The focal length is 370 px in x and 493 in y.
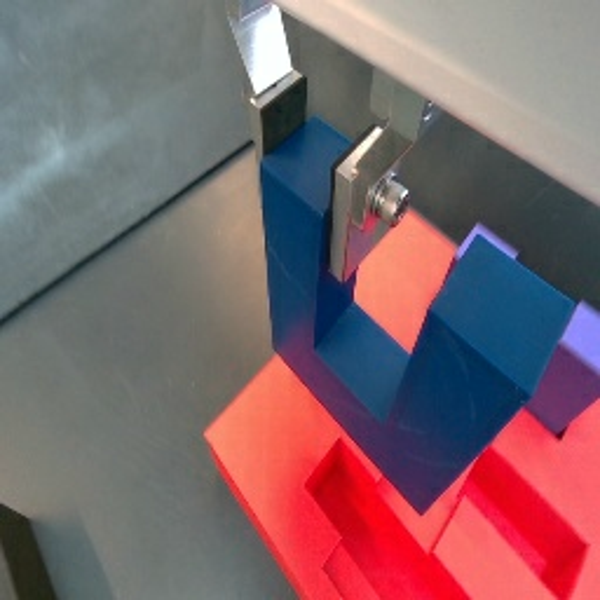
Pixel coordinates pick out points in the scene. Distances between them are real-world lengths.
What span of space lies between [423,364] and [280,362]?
156 millimetres

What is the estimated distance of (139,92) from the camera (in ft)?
1.30

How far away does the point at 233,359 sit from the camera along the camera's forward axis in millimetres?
326

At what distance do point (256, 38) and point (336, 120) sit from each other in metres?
0.38

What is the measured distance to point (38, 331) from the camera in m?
0.34

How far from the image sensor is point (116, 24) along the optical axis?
386mm

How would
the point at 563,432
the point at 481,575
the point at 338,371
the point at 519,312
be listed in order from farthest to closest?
1. the point at 563,432
2. the point at 481,575
3. the point at 338,371
4. the point at 519,312

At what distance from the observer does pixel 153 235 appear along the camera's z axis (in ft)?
1.29

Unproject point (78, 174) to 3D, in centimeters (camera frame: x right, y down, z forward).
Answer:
(-21.8, -9.5, 36.8)

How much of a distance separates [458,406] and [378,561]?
0.566 feet

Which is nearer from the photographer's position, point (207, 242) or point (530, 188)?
point (530, 188)

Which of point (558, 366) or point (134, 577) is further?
point (134, 577)

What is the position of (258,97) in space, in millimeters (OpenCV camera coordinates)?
(-12, -53, 128)

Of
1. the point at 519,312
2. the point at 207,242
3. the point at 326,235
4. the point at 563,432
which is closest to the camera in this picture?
the point at 519,312

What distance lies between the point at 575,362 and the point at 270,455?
0.19 metres

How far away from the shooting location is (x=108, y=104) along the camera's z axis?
0.38 m

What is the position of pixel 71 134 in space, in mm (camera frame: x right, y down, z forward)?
(-224, -125, 365)

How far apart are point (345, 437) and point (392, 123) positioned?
168 mm

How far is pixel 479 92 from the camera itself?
6.5 centimetres

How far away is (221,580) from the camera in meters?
0.25

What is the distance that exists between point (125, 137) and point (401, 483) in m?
0.37

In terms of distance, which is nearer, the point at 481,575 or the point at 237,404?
the point at 481,575

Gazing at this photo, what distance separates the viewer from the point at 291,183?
12.9 cm
